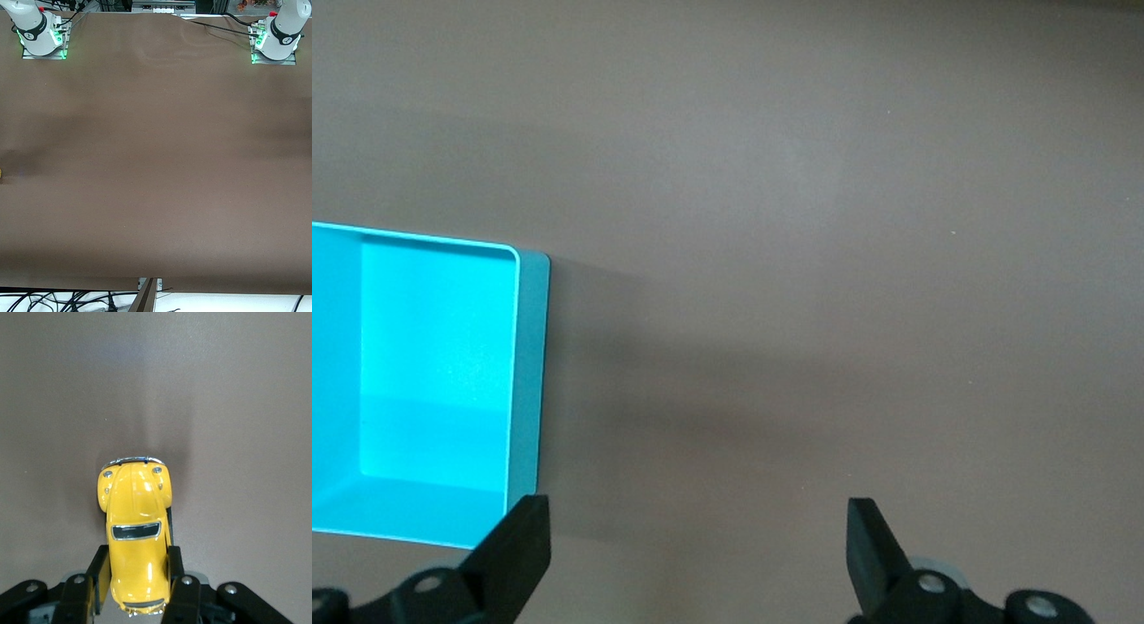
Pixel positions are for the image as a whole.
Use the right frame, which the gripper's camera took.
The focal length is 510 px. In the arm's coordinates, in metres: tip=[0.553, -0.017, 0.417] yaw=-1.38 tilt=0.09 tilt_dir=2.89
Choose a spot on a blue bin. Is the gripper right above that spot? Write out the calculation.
Blue bin: at (530, 391)
Spot straight below the gripper: (736, 310)
Error right in the image ≈ -0.229 m
Error up in the image ≈ -0.079 m
Image right, in the arm's axes = (cos(yaw), sin(yaw)) = (cos(-1.38), sin(-1.38)) = (0.190, -0.982)
Image up, in the arm's axes = (-sin(yaw), cos(yaw)) = (0.982, 0.190)
Move = error right · image right + error up · image up = -0.229 · (0.190, -0.982) + (-0.079) · (0.982, 0.190) = (-0.121, 0.210) m
Target = tip + move = (0.553, -0.017) + (-0.121, 0.210) = (0.432, 0.193) m
Length of the move = √((-0.121)² + 0.210²) = 0.242 m
Lined up (within 0.02 m)? 0.242 ≥ 0.02, so no
